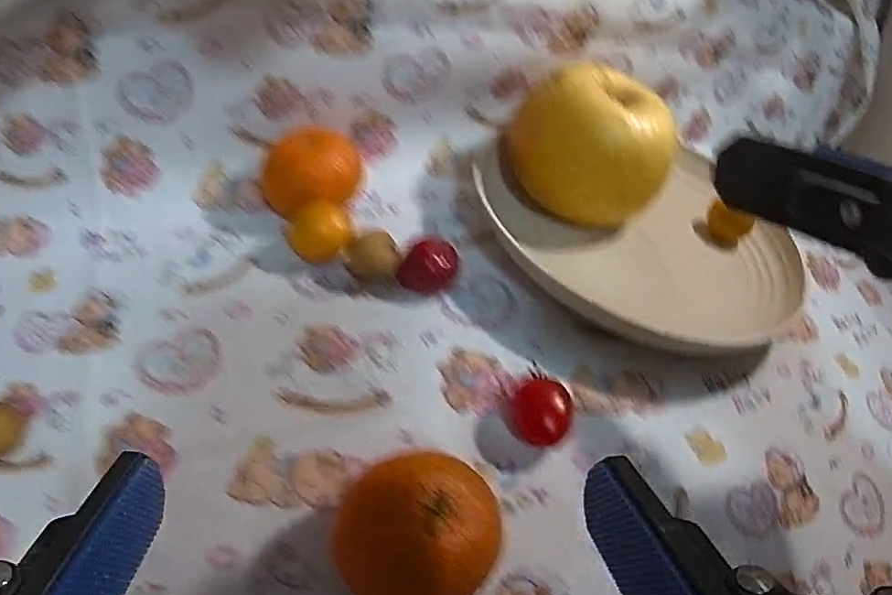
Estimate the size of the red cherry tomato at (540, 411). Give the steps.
True span ≈ 2.5 cm
Opposite edges: (528, 444), (553, 378)
Apparent span = √((553 - 528)² + (444 - 378)²) = 71 px
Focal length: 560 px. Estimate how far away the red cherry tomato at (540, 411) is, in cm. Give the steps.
Distance = focal length × true span / apparent span = 560 × 2.5 / 71 = 19.7 cm
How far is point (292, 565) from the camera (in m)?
0.163
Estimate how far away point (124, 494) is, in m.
0.092
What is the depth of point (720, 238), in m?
0.285
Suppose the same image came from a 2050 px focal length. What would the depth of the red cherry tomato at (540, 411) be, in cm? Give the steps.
Distance = focal length × true span / apparent span = 2050 × 2.5 / 71 = 72.2 cm
